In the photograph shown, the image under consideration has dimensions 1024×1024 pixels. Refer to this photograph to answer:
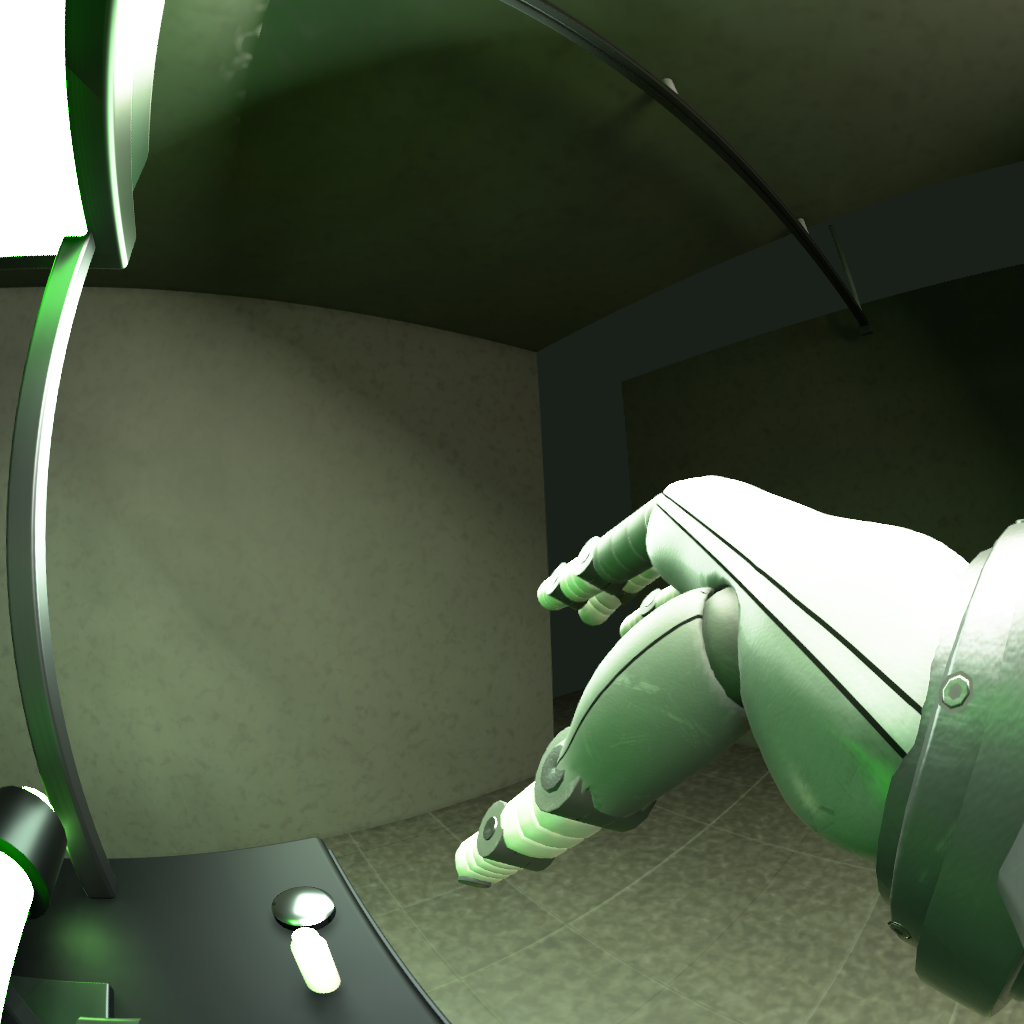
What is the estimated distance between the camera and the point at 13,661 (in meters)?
1.050

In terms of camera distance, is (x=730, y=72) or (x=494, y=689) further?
(x=494, y=689)

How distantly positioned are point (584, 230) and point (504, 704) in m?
2.306

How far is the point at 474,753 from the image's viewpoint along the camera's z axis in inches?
89.79

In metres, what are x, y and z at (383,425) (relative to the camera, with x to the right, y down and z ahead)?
(-0.610, -0.411, 2.158)

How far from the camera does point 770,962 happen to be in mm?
828

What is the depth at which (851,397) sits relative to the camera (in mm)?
2068

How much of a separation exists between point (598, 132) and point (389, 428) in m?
1.573

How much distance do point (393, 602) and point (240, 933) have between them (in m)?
1.701

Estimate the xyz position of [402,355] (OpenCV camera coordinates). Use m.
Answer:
(-0.551, -0.787, 2.240)

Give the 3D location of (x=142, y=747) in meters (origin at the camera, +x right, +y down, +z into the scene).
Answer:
(-1.526, 0.972, 1.352)

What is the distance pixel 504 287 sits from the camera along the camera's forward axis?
6.506ft

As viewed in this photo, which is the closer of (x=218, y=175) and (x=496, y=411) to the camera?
(x=218, y=175)

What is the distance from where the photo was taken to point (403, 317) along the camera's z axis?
2206 millimetres

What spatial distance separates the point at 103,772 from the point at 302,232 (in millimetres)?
2315

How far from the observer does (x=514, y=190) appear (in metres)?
1.321

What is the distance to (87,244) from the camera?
18.94 inches

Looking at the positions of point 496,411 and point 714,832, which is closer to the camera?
point 714,832

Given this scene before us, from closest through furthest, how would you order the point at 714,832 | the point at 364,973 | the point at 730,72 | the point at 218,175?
the point at 364,973 < the point at 730,72 < the point at 218,175 < the point at 714,832

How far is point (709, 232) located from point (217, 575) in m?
2.398

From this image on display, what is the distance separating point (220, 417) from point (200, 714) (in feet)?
4.112

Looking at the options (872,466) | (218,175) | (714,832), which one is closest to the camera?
(218,175)

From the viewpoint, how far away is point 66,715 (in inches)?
45.92
